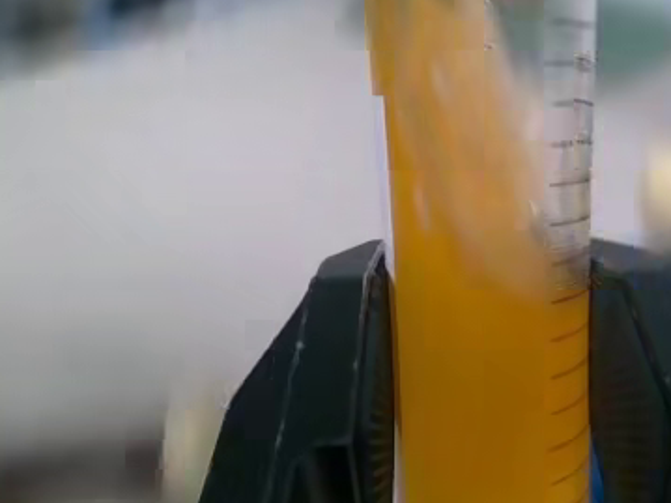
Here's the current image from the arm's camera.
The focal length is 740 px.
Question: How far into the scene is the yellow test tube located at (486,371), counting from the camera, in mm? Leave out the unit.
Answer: 87

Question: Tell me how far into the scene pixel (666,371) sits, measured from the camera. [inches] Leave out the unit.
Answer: 2.6

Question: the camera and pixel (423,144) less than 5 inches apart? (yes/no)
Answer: Yes.

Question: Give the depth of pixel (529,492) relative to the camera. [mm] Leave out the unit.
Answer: 93

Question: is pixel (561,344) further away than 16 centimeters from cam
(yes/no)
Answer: No.

